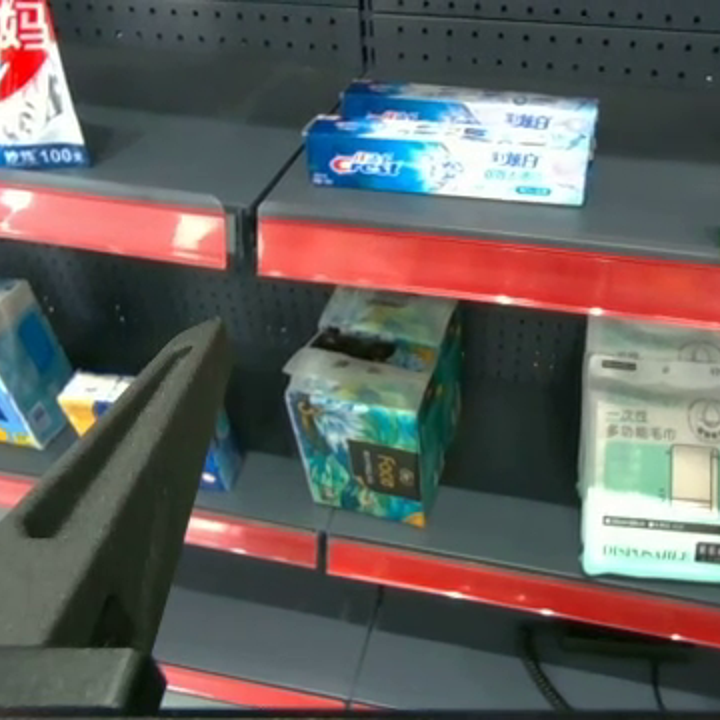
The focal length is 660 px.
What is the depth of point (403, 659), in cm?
95.6
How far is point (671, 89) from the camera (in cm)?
61.5
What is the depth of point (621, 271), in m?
0.417
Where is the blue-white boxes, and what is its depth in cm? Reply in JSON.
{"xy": [449, 147], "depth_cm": 44.6}
